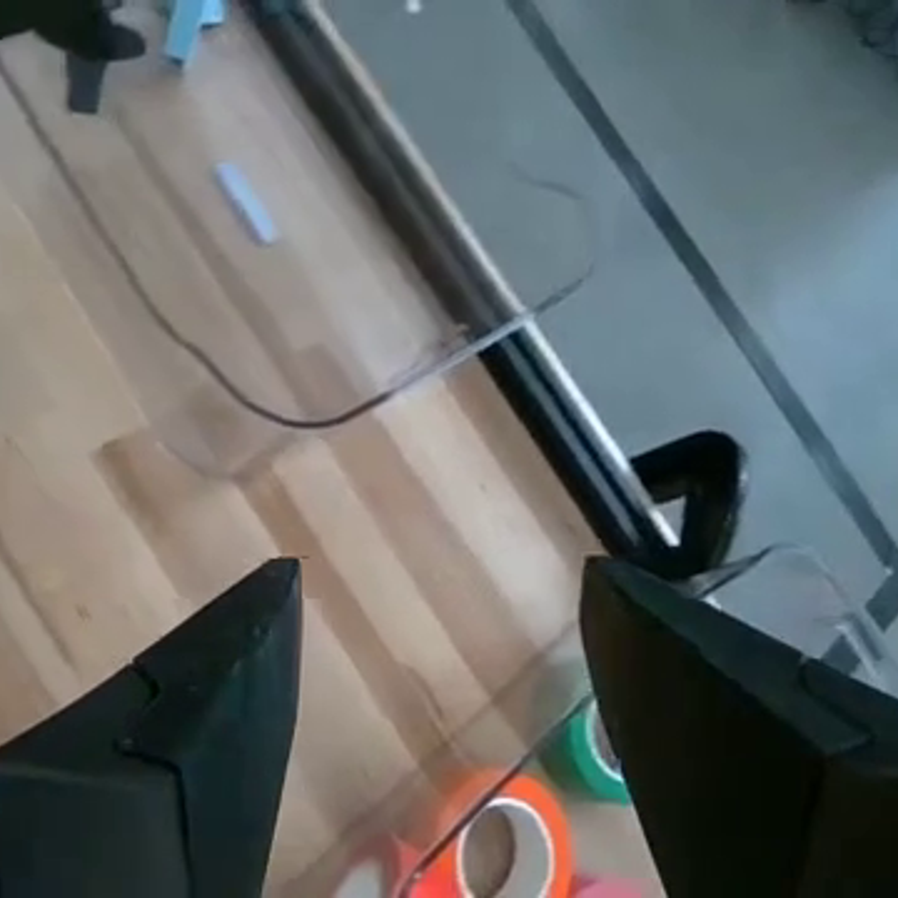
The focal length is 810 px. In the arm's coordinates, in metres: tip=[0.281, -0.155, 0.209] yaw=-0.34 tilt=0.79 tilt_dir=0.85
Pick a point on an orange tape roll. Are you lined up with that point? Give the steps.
Orange tape roll: at (525, 801)
Spot straight below the gripper: (193, 692)
Offset right in the image ≈ 0.128 m
Offset up in the image ≈ -0.038 m
Image right, in the arm's axes = (cos(yaw), sin(yaw)) = (cos(-0.34), sin(-0.34)) = (0.943, -0.333)
Image up, in the arm's axes = (-sin(yaw), cos(yaw)) = (0.333, 0.943)
Move = offset right · image right + offset up · image up = 0.128 · (0.943, -0.333) + (-0.038) · (0.333, 0.943) = (0.108, -0.078) m
New position = tip + move = (0.281, -0.155) + (0.108, -0.078) = (0.389, -0.233) m
Distance to move = √(0.108² + (-0.078)²) = 0.133 m
Lined up (within 0.02 m)? 0.133 ≥ 0.02, so no
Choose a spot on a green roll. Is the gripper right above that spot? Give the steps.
Green roll: at (579, 759)
Spot straight below the gripper: (193, 692)
Offset right in the image ≈ 0.157 m
Offset up in the image ≈ -0.023 m
Image right, in the arm's axes = (cos(yaw), sin(yaw)) = (cos(-0.34), sin(-0.34)) = (0.943, -0.333)
Image up, in the arm's axes = (-sin(yaw), cos(yaw)) = (0.333, 0.943)
Move = offset right · image right + offset up · image up = 0.157 · (0.943, -0.333) + (-0.023) · (0.333, 0.943) = (0.140, -0.074) m
New position = tip + move = (0.281, -0.155) + (0.140, -0.074) = (0.421, -0.229) m
Distance to move = √(0.140² + (-0.074)²) = 0.158 m
Lined up (within 0.02 m)? 0.158 ≥ 0.02, so no
